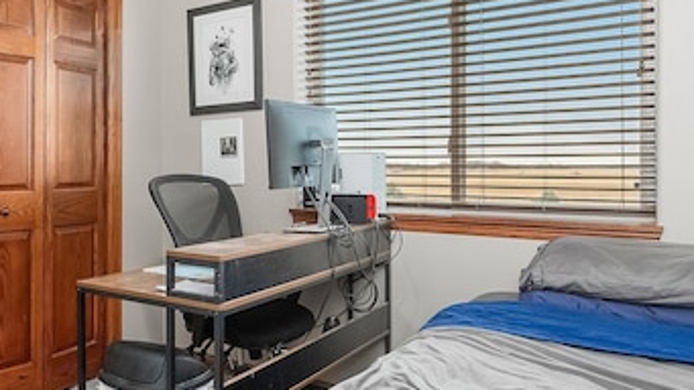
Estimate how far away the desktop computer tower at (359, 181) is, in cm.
275.0
